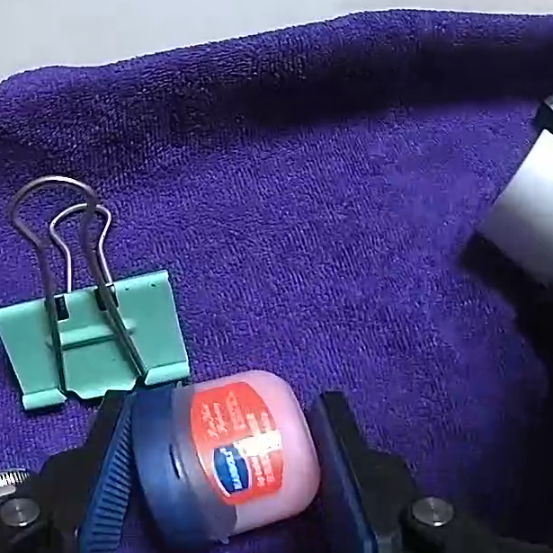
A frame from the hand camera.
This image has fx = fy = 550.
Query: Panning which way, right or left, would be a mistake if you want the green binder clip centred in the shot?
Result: Right.
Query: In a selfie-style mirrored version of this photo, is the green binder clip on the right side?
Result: Yes.
